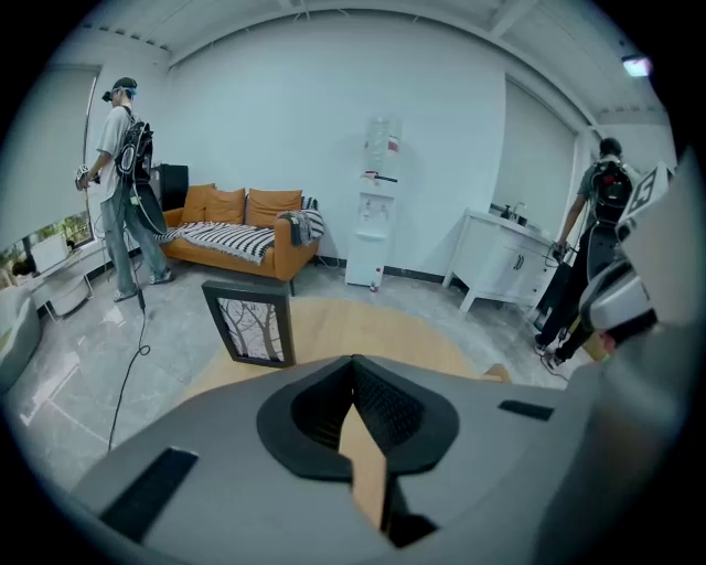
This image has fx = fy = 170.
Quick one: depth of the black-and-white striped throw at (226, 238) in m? 1.0m
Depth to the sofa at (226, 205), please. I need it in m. 1.2m
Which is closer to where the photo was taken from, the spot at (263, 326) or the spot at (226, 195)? the spot at (263, 326)
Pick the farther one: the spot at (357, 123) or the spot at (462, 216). the spot at (462, 216)
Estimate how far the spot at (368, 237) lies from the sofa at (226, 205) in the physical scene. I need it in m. 1.3m
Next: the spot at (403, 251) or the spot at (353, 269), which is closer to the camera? the spot at (353, 269)
